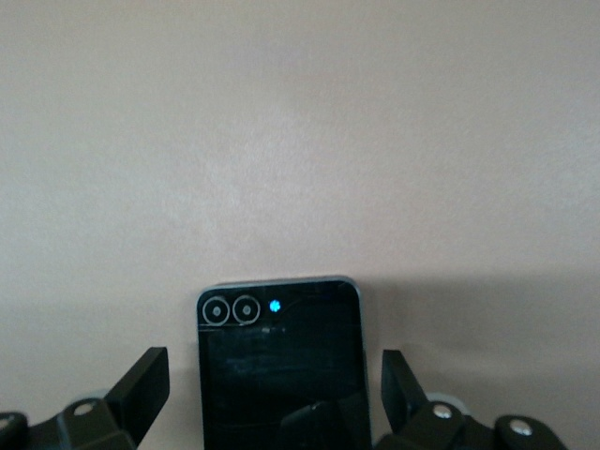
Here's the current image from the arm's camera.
depth at point (276, 202) = 17.6 centimetres
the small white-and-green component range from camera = no small white-and-green component visible
distance from camera to point (52, 157) = 19.0 centimetres
small black phone position in the image = (281, 369)
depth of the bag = not in frame
